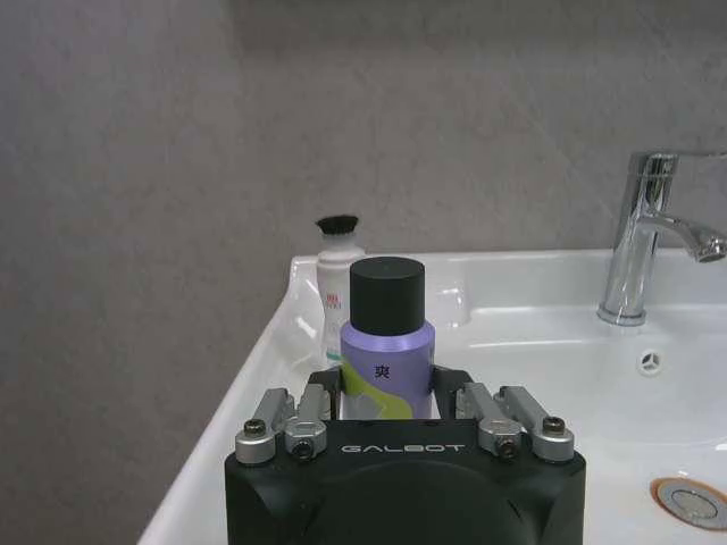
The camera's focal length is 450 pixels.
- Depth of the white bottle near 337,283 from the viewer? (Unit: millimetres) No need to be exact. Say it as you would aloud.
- Three hundred thirty-three millimetres.
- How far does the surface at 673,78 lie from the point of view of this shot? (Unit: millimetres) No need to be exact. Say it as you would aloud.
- Five hundred thirteen millimetres.
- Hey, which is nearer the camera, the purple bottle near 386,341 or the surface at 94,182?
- The purple bottle near 386,341.
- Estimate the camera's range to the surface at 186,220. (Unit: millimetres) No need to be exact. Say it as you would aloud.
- Five hundred fifty-eight millimetres.
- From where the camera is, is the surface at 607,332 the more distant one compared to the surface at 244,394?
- Yes.
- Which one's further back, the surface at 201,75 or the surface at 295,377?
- The surface at 201,75.
